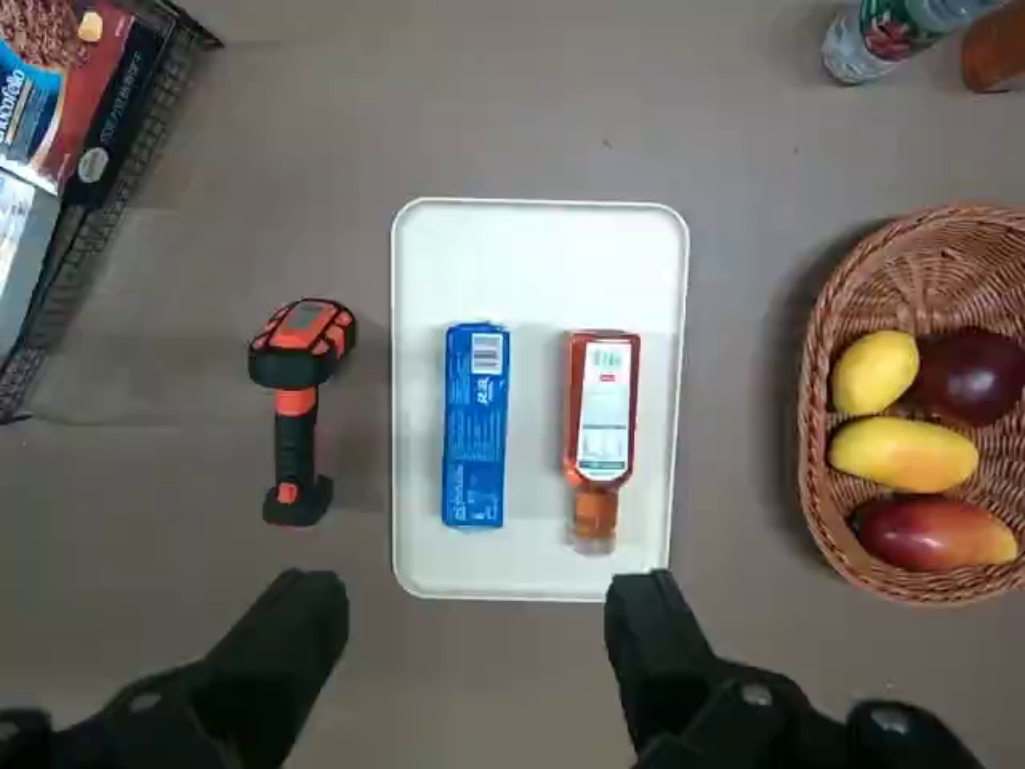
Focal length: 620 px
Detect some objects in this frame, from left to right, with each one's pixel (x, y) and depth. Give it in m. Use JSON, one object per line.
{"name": "black wire basket", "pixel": [79, 241], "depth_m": 0.562}
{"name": "orange black barcode scanner", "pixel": [305, 343], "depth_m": 0.501}
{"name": "blue box", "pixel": [476, 354], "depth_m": 0.520}
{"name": "white tray", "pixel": [542, 269], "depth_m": 0.564}
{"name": "amber liquid bottle", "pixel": [602, 366], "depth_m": 0.519}
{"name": "yellow mango", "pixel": [876, 369], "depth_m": 0.517}
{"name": "yellow mango", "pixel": [897, 454], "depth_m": 0.523}
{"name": "red mango", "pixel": [924, 534], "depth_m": 0.529}
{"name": "brown wicker basket", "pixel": [945, 268], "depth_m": 0.548}
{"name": "dark purple fruit", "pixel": [976, 377], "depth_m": 0.508}

